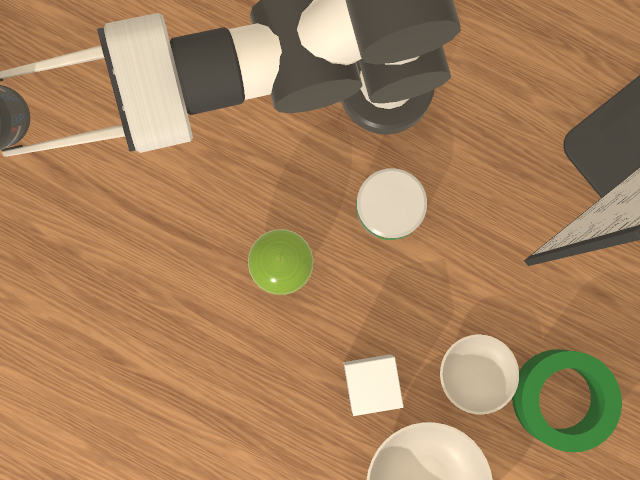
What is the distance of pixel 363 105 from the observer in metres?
0.953

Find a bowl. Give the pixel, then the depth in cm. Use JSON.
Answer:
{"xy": [479, 374], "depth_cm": 95.3}

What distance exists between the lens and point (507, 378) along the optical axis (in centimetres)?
94.5

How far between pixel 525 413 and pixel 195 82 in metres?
0.526

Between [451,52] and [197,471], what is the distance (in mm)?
608

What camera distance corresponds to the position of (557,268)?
969 millimetres

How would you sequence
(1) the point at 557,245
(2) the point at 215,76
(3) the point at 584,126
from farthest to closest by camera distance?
(3) the point at 584,126
(1) the point at 557,245
(2) the point at 215,76

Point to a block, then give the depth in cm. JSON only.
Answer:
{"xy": [373, 384], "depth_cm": 89.8}

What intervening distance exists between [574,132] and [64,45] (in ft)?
2.138

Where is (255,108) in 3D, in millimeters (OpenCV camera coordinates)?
(-81, -166, 988)

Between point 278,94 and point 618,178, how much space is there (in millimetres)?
472

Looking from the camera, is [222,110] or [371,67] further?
[222,110]

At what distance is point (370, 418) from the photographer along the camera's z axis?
37.47 inches

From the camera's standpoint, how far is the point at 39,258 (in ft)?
3.185

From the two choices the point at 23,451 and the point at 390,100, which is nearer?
the point at 390,100

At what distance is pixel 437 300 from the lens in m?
0.965

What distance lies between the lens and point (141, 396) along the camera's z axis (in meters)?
0.955

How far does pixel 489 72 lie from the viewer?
39.07 inches

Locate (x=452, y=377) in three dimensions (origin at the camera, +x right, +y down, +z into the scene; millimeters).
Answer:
(161, 167, 950)
